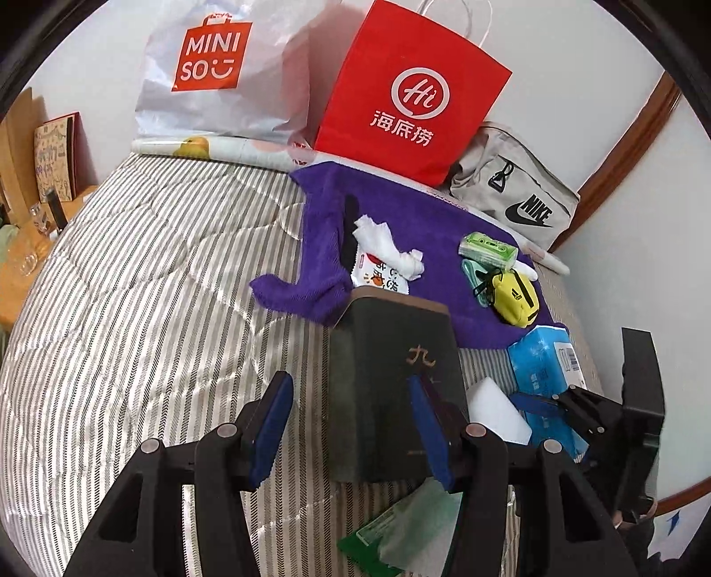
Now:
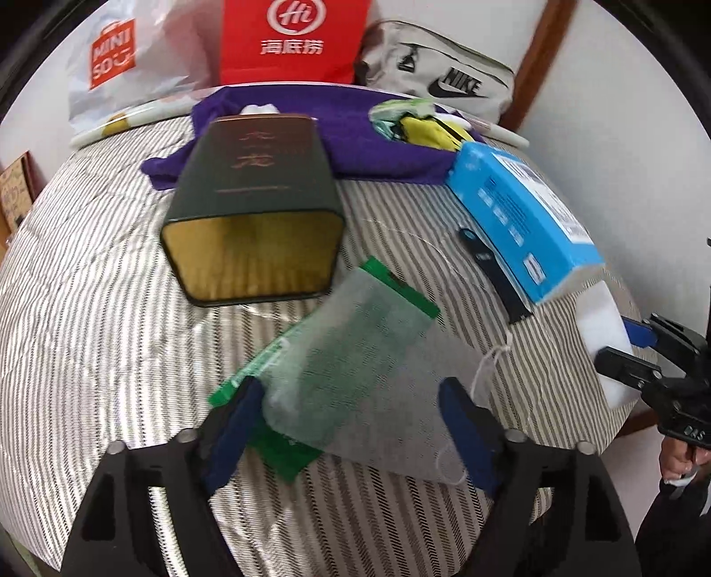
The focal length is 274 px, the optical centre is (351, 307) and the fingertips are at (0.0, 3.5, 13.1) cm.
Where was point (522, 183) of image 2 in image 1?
[565, 380]
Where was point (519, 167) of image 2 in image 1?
[567, 354]
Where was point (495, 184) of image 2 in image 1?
[546, 376]
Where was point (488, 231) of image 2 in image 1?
[525, 404]
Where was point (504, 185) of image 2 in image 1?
[552, 380]
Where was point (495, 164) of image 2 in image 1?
[553, 357]
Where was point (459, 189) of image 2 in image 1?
[516, 362]
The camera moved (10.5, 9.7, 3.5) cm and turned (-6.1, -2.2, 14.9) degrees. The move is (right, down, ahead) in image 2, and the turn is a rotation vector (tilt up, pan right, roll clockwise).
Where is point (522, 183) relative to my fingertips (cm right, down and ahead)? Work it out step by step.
In image 1: (565, 380)
Lens distortion: too large to triangulate
Depth ≈ 17.9 cm
Right of the camera ≈ 14.4 cm
Down from the camera ≈ -10.4 cm
Offset = (right, down, depth) - fingertips = (14.4, -10.4, 17.9) - (0.0, 3.5, 13.1) = (14.4, -13.9, 4.8) cm
If I closed now, would that point be between the fingertips? no
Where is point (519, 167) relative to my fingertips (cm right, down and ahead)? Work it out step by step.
In image 1: (567, 354)
Lens distortion: too large to triangulate
Depth ≈ 20.1 cm
Right of the camera ≈ 16.2 cm
Down from the camera ≈ -13.5 cm
Offset = (right, down, depth) - fingertips = (16.2, -13.5, 20.1) - (0.0, 3.5, 13.1) = (16.2, -17.0, 7.0) cm
If I closed now, would that point be between the fingertips? no
